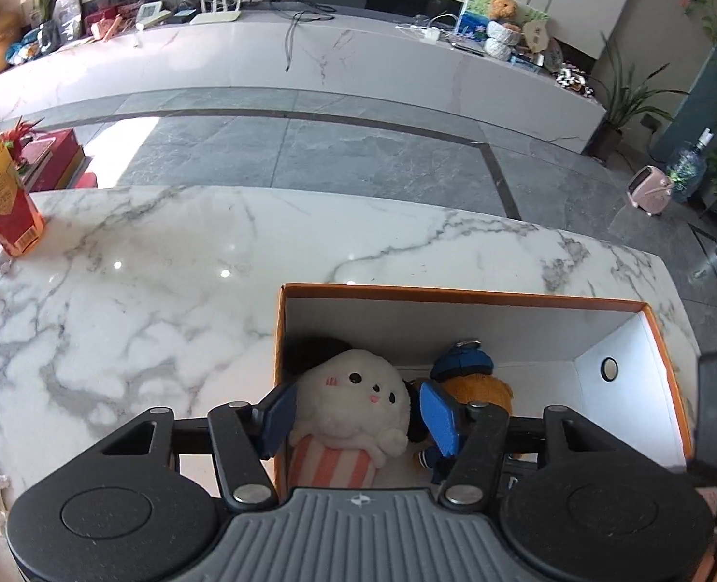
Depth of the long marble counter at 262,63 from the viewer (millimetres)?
Maybe 1192 millimetres.
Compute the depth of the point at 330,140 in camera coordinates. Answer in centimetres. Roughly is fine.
113 centimetres, roughly.
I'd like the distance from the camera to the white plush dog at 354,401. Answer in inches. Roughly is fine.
I'd say 8 inches.
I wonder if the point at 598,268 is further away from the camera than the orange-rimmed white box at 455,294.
yes
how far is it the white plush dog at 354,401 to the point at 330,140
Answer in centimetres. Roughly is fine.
Approximately 109 centimetres.
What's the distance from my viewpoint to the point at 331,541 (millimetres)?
Its depth is about 47 millimetres.
